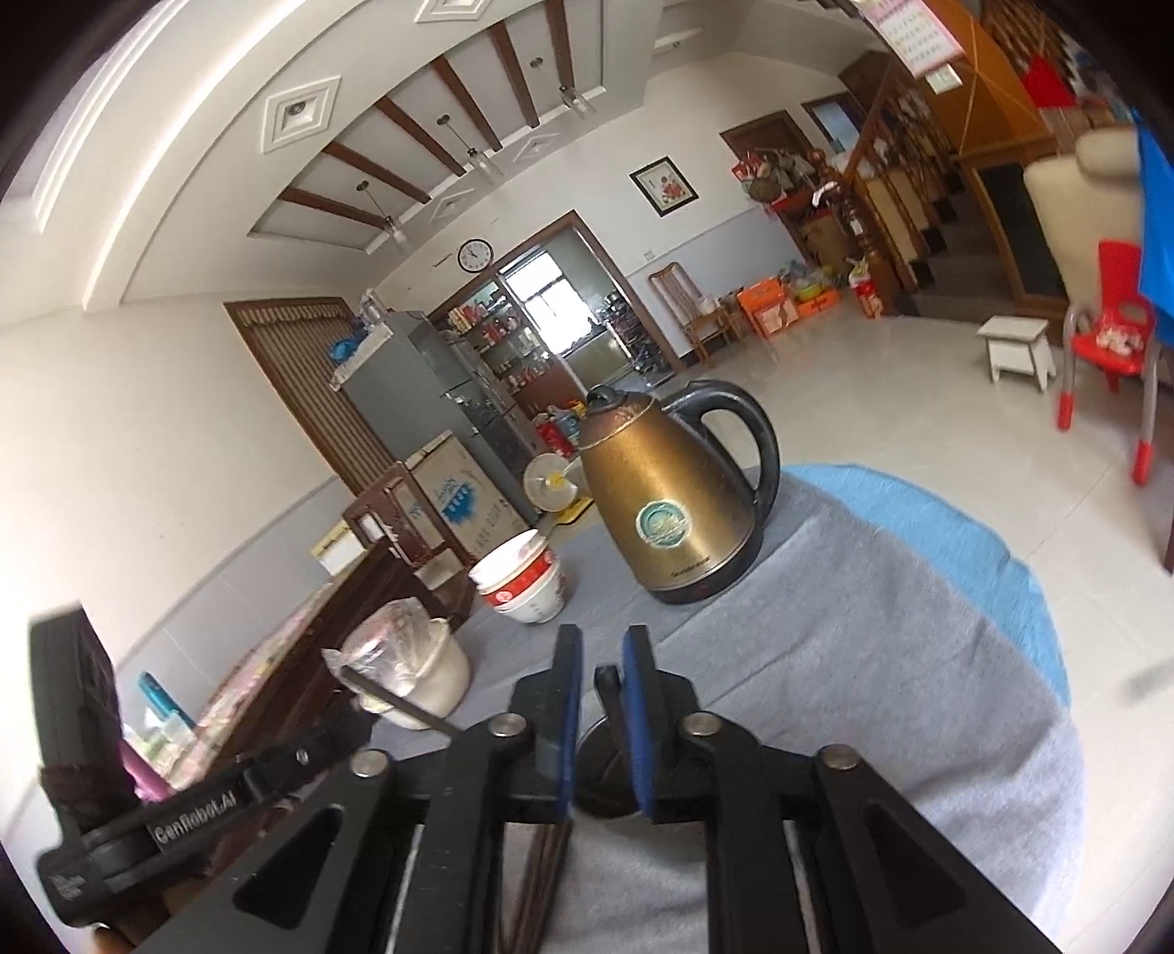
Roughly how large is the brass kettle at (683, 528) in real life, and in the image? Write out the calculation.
Physical size: about 21.2 cm
Endpoints: (676, 394), (687, 602)
Apparent size = sqrt((687 - 676)^2 + (602 - 394)^2) = 208 px
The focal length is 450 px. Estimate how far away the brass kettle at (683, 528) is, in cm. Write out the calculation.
Distance = focal length * physical size / apparent size = 450 * 21.2 / 208 = 45.9 cm
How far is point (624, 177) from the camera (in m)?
3.538
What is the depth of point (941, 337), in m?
1.706
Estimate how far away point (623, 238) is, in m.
3.840
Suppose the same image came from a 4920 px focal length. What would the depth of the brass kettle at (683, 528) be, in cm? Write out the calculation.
Distance = focal length * physical size / apparent size = 4920 * 21.2 / 208 = 501.5 cm
